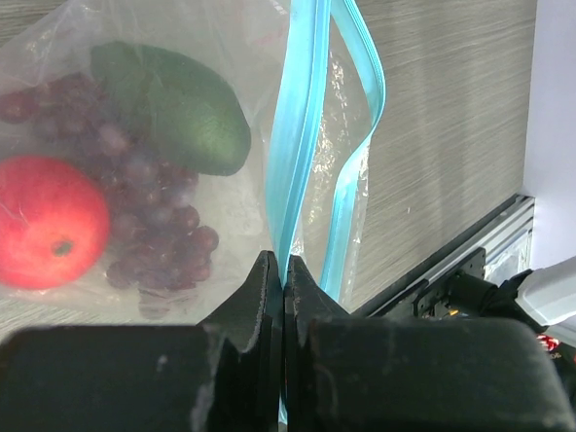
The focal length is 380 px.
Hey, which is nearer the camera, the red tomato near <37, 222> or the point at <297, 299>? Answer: The point at <297, 299>.
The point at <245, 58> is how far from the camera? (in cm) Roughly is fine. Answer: 33 cm.
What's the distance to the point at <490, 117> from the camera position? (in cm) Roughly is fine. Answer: 60 cm.
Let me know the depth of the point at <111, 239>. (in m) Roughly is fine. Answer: 0.29 m.
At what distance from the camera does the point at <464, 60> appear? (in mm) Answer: 518 mm.
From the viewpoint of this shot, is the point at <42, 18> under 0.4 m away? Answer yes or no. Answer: Yes.
